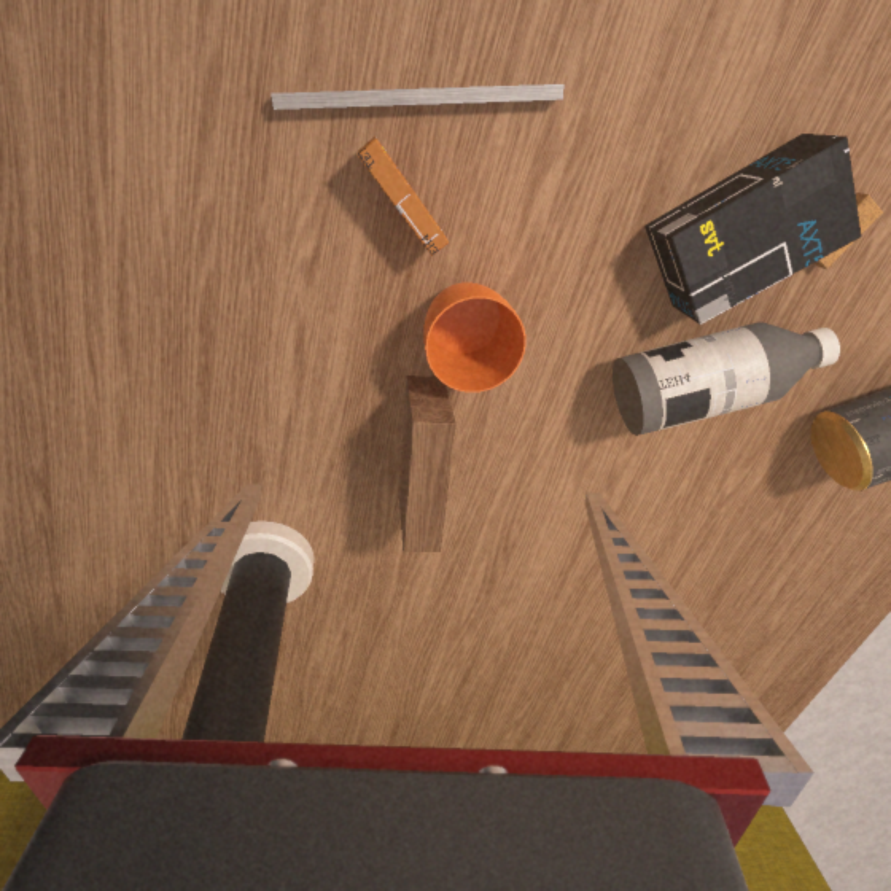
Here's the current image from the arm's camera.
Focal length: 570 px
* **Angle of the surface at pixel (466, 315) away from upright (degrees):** 90
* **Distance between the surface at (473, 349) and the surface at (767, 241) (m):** 0.22
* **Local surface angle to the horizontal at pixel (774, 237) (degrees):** 0
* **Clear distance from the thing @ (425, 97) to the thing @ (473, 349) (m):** 0.11
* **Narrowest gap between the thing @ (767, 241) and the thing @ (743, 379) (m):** 0.02
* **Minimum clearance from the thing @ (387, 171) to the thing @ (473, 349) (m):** 0.03
